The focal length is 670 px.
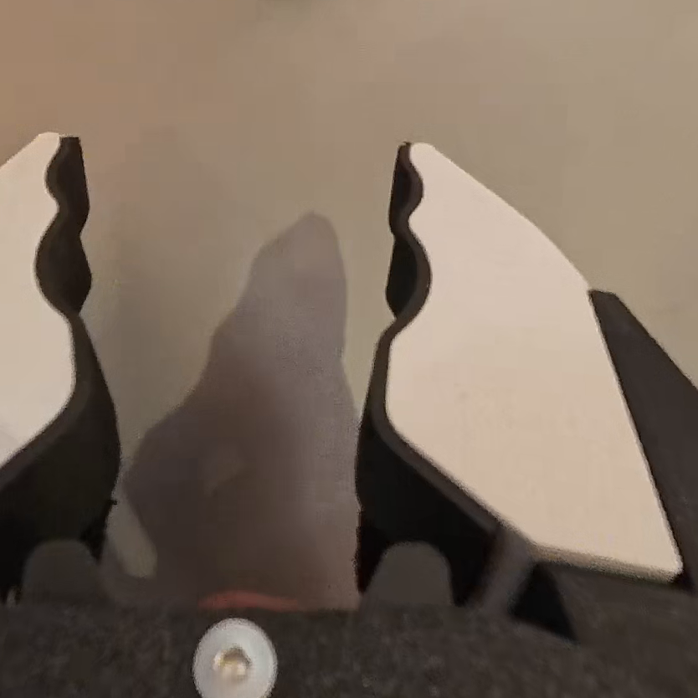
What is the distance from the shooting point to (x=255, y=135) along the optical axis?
172 millimetres

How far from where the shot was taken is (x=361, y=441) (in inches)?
3.29

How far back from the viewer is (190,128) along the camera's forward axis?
16.9cm

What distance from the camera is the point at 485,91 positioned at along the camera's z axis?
0.614ft

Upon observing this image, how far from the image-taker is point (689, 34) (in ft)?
0.664

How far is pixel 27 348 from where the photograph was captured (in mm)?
76
